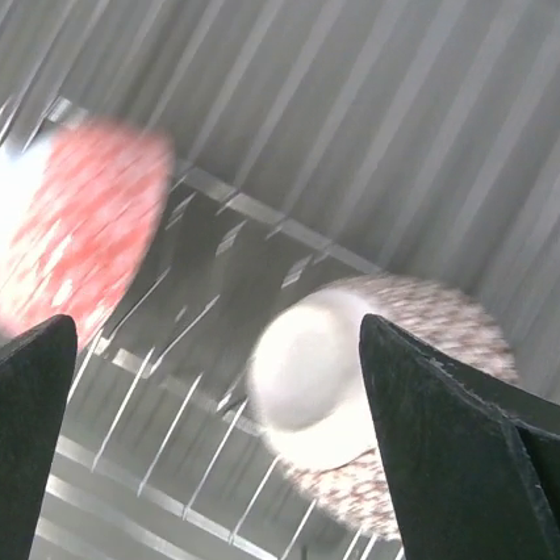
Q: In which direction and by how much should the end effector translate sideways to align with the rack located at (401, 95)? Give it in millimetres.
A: right by 107
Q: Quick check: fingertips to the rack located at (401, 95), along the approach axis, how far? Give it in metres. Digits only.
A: 0.189
